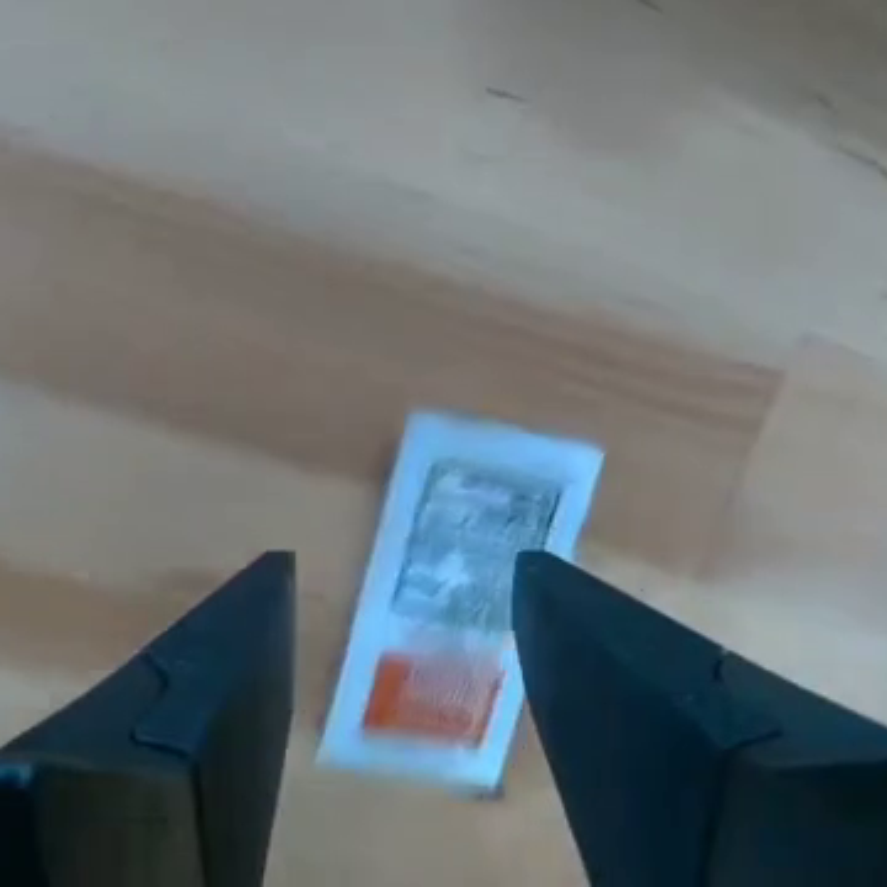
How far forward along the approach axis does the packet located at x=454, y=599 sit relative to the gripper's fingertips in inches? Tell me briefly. The packet located at x=454, y=599 is 0.9 inches ahead.
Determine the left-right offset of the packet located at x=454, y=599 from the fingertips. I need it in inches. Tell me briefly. About 0.3 inches to the right, I think.
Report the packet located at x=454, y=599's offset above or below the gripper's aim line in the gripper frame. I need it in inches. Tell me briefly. It's 0.7 inches down.
